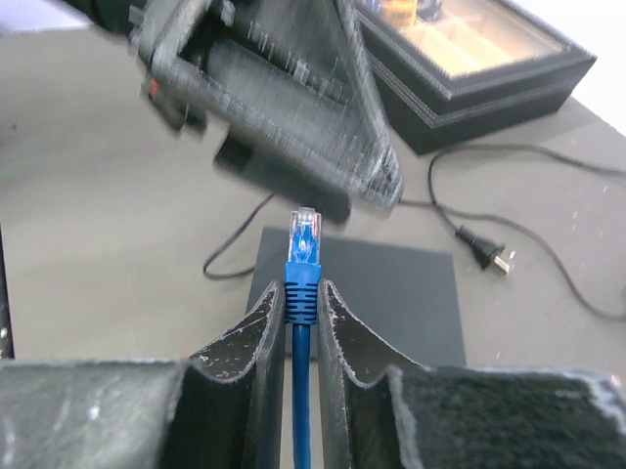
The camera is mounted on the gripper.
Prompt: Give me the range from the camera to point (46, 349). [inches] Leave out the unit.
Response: 10.3

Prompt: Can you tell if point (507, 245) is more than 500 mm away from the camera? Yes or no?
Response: No

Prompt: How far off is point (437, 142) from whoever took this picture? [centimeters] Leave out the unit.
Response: 41.7

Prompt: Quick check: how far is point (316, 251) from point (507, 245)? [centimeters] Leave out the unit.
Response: 29.0

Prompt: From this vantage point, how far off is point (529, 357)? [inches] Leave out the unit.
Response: 11.9

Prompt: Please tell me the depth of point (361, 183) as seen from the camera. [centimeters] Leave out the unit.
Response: 12.4

